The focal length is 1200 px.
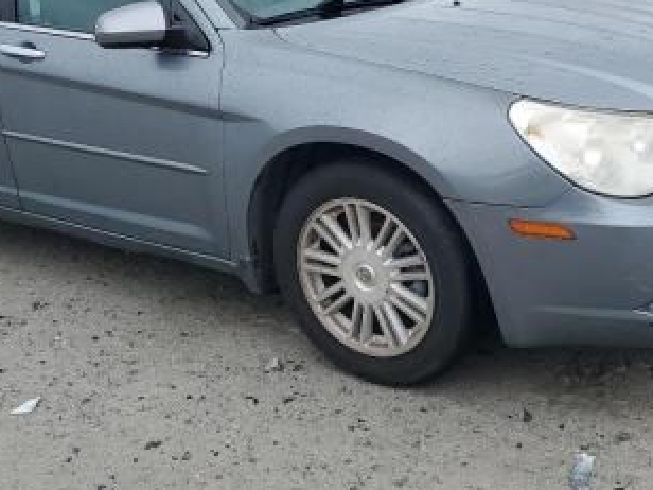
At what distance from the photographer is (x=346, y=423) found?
3782mm

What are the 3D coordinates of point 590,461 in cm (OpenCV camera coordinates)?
(74, 61, 345)

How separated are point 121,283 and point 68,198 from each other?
56 centimetres

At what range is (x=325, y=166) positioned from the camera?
3808 millimetres

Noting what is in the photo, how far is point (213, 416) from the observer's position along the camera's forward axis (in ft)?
12.8

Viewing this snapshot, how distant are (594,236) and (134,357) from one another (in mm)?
1822

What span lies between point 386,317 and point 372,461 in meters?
0.50

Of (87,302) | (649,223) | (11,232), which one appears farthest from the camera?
(11,232)

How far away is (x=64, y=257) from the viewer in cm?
545

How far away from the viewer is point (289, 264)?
158 inches

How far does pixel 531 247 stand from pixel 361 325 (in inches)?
28.7

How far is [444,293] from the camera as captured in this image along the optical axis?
143 inches

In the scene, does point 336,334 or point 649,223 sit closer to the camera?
point 649,223

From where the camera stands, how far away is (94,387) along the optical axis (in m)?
4.18

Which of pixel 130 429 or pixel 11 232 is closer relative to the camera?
pixel 130 429

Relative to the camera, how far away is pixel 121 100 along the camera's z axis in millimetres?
4297

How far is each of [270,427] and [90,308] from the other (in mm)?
1333

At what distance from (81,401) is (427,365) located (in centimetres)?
119

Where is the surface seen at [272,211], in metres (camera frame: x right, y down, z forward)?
(-0.18, -0.12, 4.07)

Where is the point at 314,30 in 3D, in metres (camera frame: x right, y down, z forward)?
(-0.04, -0.73, 4.03)

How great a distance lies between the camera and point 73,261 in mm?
5385

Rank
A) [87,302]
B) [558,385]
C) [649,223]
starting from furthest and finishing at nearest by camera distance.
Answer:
[87,302]
[558,385]
[649,223]

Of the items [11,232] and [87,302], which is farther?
[11,232]
